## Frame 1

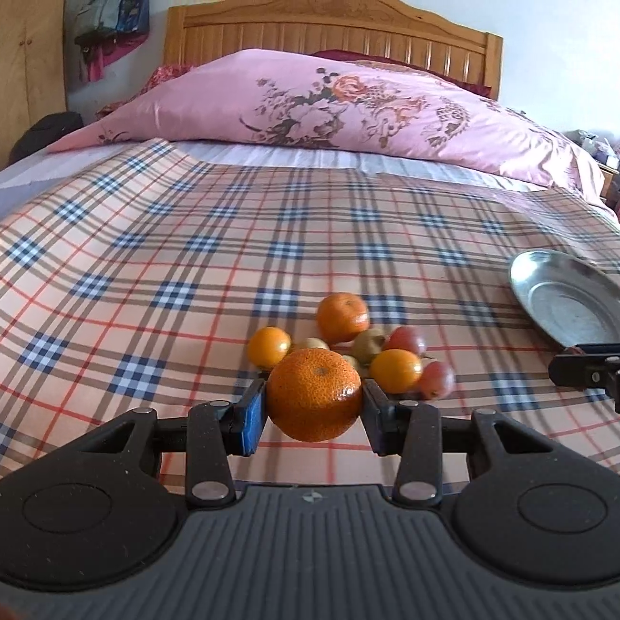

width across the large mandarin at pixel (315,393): 38 mm
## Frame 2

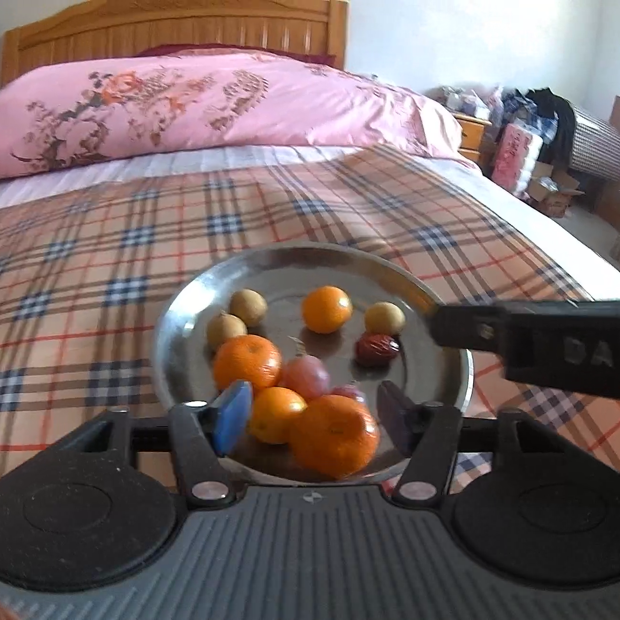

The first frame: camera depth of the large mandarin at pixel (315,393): 128 mm
